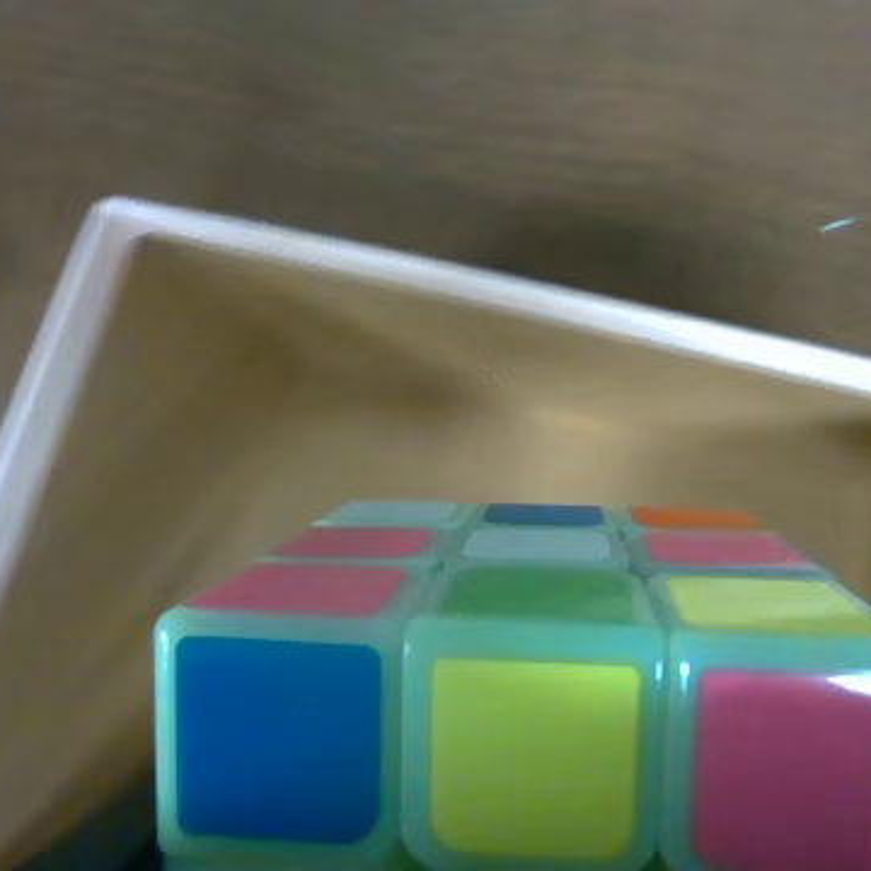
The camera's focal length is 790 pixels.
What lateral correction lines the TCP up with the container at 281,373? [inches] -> left: 3.0
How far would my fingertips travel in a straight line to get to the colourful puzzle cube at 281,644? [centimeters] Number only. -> 4.7
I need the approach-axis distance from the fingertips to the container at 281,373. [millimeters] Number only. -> 170
